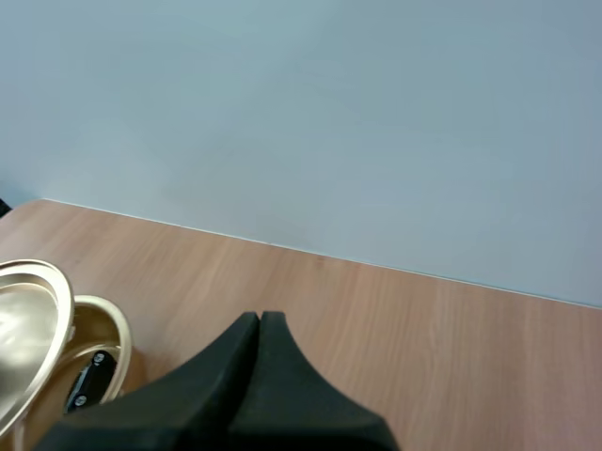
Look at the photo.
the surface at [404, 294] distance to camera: 38 cm
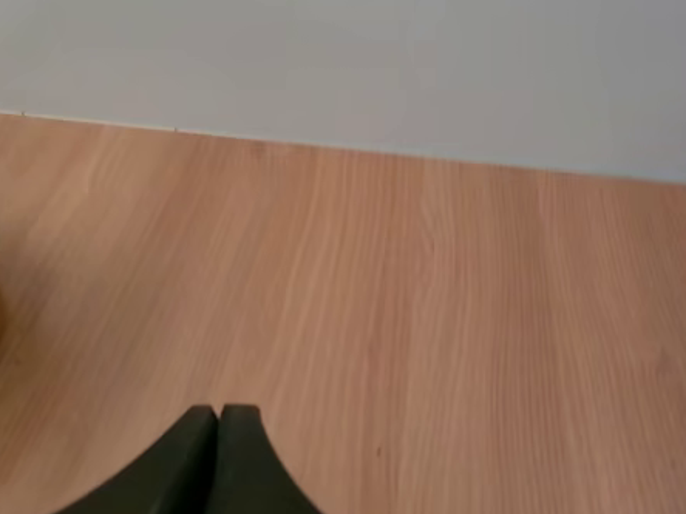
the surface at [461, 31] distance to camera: 40 cm
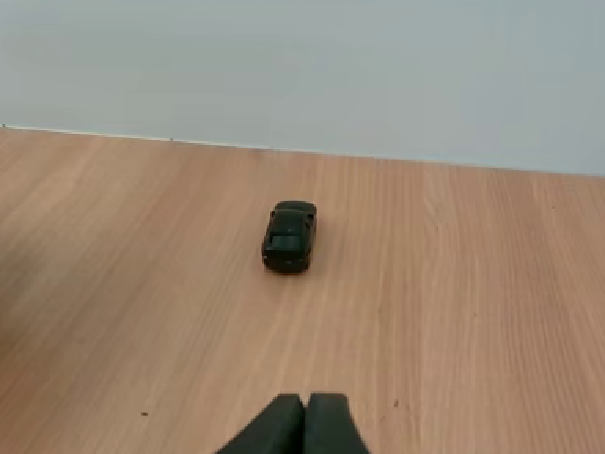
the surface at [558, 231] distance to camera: 40 cm
